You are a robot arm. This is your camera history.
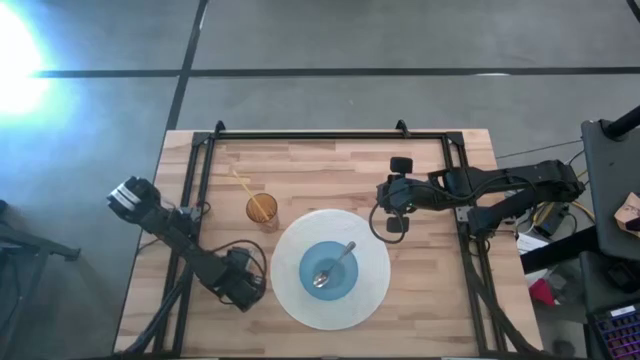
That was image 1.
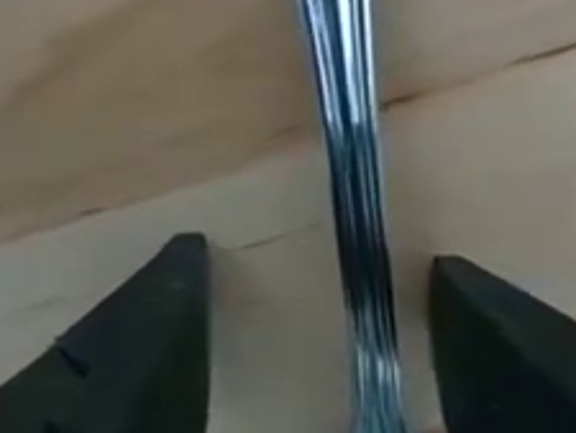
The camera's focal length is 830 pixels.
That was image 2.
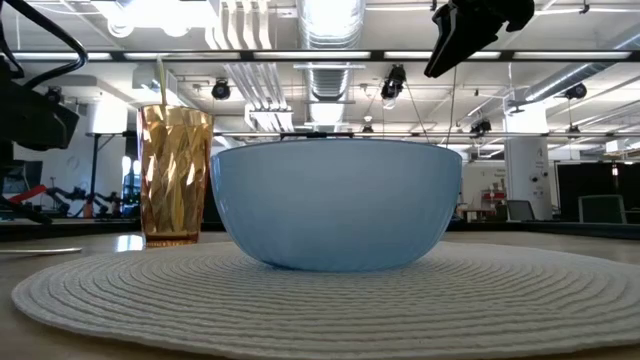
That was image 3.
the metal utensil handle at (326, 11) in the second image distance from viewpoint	9.7 cm.
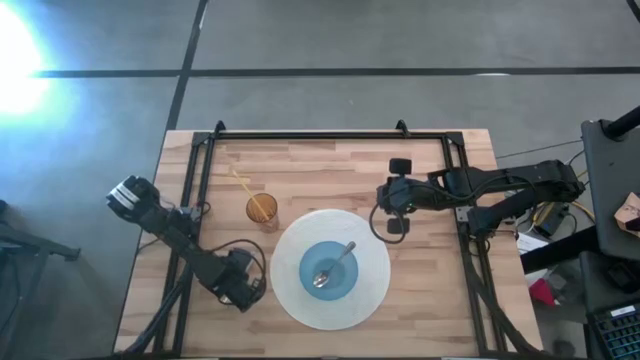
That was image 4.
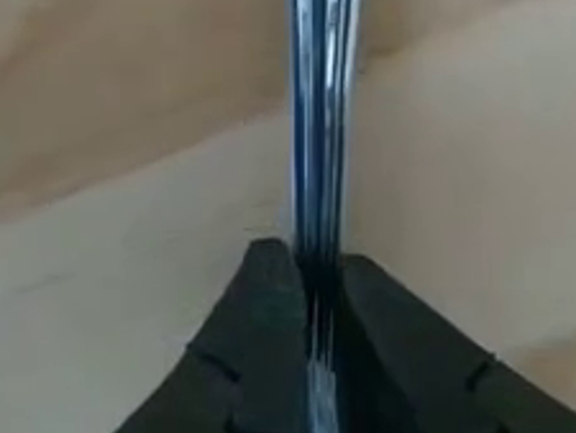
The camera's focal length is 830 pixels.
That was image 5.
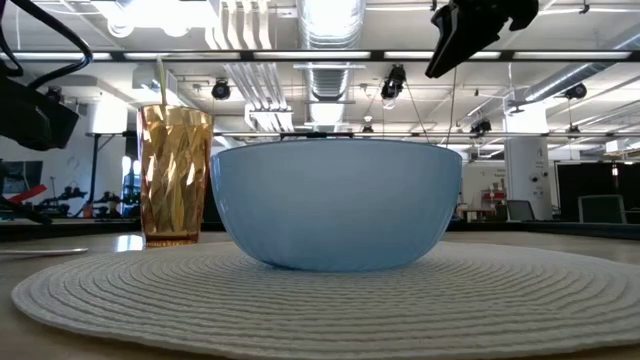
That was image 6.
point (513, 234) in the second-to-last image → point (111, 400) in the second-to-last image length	6.1 cm.
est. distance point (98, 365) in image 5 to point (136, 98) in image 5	4.0 cm.
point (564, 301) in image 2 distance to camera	11.4 cm.
